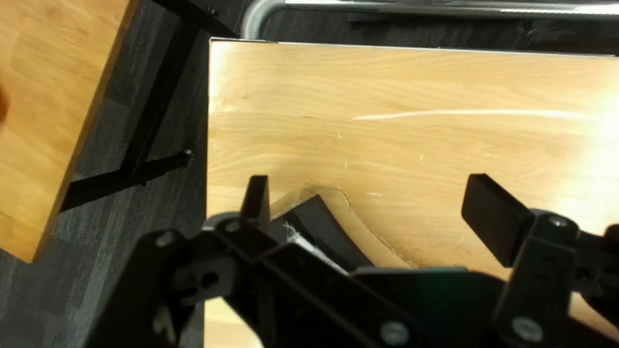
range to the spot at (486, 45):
45.0 inches
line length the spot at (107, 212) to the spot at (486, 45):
59.0 inches
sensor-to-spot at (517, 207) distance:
5.1 inches
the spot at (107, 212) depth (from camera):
55.1 inches
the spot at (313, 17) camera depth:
46.8 inches
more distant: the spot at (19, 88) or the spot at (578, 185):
the spot at (19, 88)
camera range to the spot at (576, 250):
4.0 inches
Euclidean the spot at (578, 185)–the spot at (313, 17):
40.2 inches
